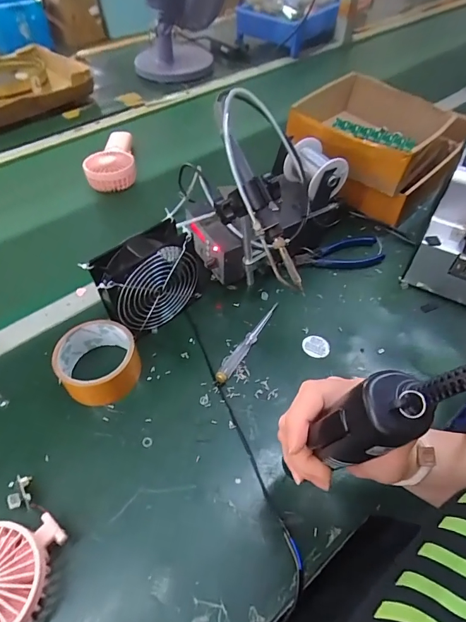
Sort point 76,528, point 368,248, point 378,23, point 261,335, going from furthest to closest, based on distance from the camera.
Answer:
point 378,23
point 368,248
point 261,335
point 76,528

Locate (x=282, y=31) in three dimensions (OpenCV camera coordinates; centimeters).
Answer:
(14.1, -79.4, 111.2)

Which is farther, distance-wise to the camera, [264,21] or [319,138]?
[264,21]

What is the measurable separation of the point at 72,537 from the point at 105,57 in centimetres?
116.8

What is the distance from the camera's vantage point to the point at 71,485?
1.297 ft

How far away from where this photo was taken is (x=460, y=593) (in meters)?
0.225

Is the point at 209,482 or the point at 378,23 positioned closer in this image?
the point at 209,482

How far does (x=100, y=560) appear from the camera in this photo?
358 millimetres

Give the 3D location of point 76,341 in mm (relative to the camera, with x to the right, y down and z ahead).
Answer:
(-188, 36, 470)

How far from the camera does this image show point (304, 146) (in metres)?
0.545

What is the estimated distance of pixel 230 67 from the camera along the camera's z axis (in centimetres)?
109.8

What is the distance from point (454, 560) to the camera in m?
0.246

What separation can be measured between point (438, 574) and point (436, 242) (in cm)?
38.9

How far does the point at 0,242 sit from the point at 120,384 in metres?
0.324

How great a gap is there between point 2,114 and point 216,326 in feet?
2.142

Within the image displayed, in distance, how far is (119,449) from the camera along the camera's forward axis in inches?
16.45

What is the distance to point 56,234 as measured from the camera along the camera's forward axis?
0.645m

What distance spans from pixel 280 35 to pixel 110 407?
44.85 inches

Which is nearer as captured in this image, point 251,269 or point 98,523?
point 98,523

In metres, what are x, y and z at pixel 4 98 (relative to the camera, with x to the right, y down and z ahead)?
(-0.491, -0.457, 0.841)

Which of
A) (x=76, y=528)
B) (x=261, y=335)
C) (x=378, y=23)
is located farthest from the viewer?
(x=378, y=23)

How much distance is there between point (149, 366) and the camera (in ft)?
1.569

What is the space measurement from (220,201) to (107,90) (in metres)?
0.742
